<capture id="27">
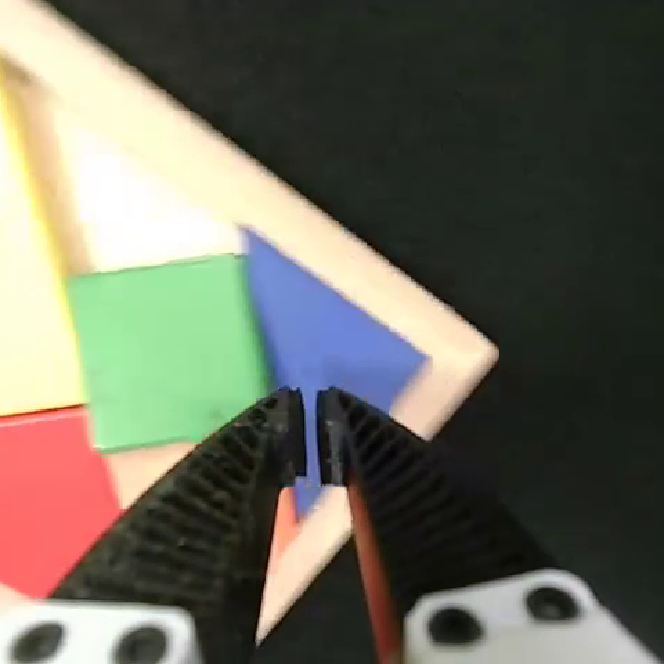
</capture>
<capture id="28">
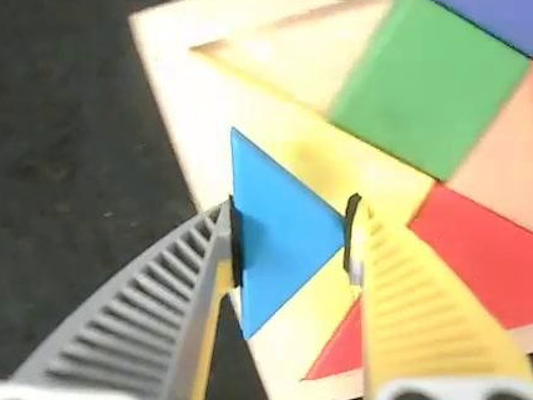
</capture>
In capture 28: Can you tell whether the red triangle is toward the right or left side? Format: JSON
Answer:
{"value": "right"}
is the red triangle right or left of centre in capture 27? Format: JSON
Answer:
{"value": "left"}
